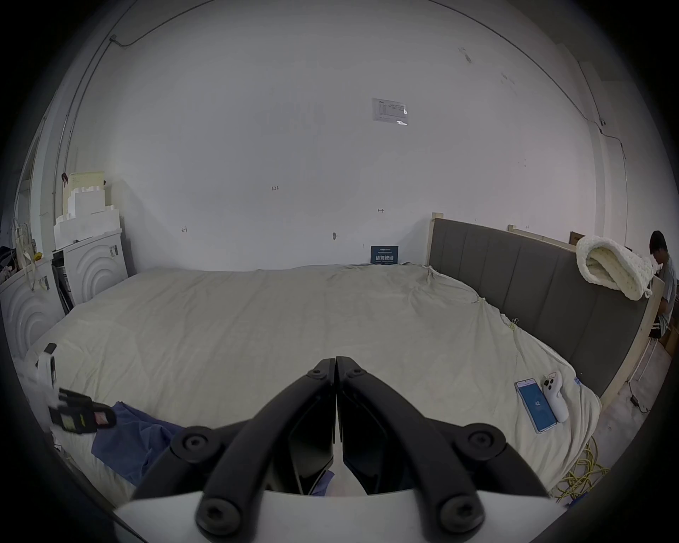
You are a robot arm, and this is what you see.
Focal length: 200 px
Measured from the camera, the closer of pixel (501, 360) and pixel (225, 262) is pixel (501, 360).
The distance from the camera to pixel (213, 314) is 0.60 m.
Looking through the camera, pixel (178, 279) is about 0.90 m away.
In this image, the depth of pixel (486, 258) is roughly 0.66 m.
